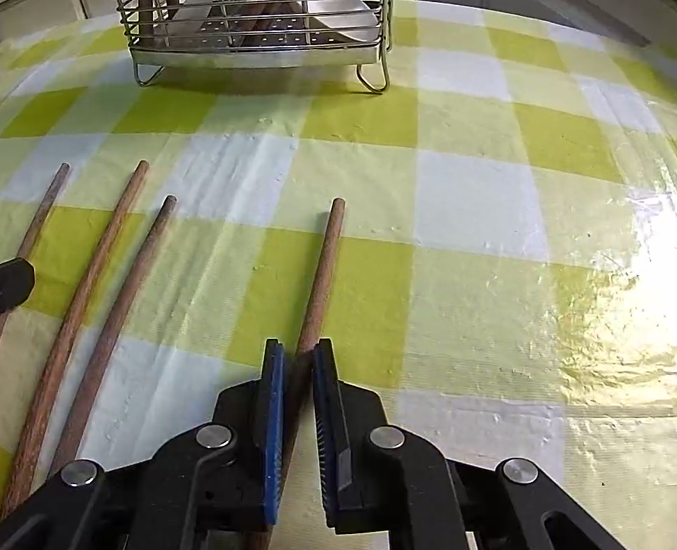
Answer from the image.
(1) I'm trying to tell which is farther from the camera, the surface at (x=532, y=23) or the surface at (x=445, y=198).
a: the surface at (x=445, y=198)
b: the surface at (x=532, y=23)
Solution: b
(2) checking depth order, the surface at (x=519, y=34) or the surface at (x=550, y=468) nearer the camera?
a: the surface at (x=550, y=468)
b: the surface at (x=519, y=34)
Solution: a
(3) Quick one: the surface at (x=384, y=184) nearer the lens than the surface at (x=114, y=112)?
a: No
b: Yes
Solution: b
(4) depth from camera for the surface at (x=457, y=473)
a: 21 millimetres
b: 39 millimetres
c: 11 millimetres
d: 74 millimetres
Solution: d
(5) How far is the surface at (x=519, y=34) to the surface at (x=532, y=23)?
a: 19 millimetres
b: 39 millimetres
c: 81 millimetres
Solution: b
